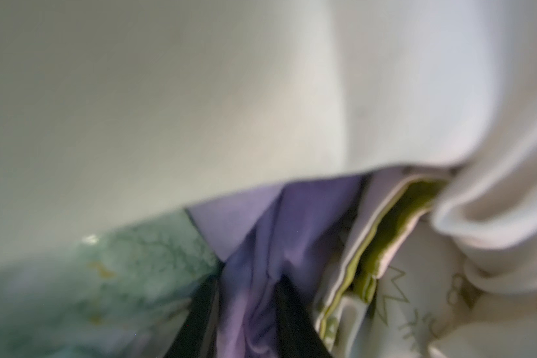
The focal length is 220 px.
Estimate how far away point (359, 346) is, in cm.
8.7
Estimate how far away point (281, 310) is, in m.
0.076
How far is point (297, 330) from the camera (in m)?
0.066
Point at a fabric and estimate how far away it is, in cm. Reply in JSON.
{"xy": [372, 233], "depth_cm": 6.7}
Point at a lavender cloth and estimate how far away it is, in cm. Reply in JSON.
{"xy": [252, 264], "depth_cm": 8.2}
